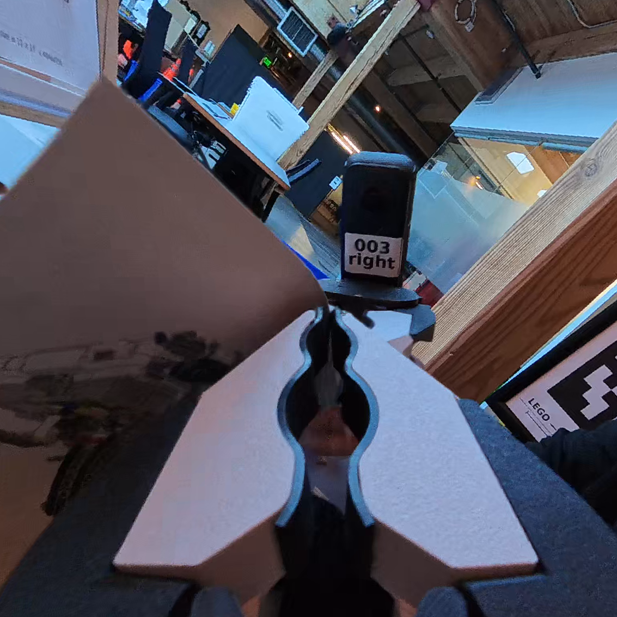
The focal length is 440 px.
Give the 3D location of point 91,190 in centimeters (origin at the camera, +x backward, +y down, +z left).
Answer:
(-10.9, -2.6, 5.0)

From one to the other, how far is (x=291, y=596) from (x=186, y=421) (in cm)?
22.3

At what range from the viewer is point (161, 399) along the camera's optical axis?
144 millimetres

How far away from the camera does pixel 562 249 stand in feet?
2.700

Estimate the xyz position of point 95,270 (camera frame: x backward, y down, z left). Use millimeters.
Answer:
(-119, -8, 54)

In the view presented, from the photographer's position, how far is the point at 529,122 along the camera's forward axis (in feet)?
13.368

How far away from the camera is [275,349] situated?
0.369 ft

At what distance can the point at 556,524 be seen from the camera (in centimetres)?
6.4

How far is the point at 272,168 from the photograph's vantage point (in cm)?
286.4

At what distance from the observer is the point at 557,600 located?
0.053 meters

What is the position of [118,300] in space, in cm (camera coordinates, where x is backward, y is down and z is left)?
(-12.5, -0.1, 5.1)

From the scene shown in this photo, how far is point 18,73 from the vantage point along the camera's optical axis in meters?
0.205

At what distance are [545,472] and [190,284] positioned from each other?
10.1 cm

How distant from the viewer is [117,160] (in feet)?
0.356
